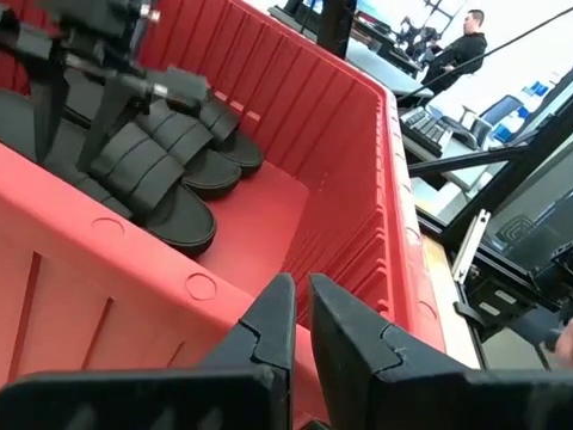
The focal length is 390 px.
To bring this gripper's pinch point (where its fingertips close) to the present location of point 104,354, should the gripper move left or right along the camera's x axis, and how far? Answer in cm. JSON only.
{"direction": "left", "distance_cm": 6.7}

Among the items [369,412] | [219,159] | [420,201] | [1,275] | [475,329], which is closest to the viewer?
[369,412]

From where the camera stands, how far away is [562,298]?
810 millimetres

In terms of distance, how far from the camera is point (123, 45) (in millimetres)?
290

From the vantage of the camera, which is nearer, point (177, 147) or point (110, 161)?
point (110, 161)

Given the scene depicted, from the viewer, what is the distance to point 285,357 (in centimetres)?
6.2

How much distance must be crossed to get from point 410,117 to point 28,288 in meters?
1.156

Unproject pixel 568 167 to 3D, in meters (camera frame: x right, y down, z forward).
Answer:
(1.221, -0.205, 1.732)

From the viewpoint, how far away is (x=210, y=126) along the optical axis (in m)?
0.489

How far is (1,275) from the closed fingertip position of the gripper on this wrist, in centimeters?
9.7

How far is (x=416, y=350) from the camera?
0.064m

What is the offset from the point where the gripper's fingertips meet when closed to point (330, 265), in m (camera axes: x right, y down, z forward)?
(0.023, 0.012, 0.140)

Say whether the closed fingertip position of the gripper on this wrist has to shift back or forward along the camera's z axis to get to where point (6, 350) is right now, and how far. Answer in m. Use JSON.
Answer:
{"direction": "forward", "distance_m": 0.034}

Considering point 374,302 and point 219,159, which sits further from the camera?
point 219,159

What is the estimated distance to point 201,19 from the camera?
1.803 feet

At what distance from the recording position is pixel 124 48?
292mm

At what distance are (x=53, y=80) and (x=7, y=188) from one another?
0.244 metres

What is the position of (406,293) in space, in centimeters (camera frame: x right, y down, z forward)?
(4.8, 3.2, 15.8)

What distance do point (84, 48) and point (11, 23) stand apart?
5.3cm

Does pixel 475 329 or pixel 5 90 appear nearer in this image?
pixel 5 90

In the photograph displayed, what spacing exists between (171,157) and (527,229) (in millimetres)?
1914

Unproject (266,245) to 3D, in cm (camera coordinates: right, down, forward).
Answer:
(-2.4, 3.6, 45.3)

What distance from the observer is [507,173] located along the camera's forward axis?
2.325ft

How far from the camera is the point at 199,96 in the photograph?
0.305 meters

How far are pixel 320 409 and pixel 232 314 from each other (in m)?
0.041

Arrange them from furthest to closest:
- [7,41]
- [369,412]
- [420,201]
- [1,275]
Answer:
[420,201] > [7,41] > [1,275] > [369,412]

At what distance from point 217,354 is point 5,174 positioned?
0.259 ft
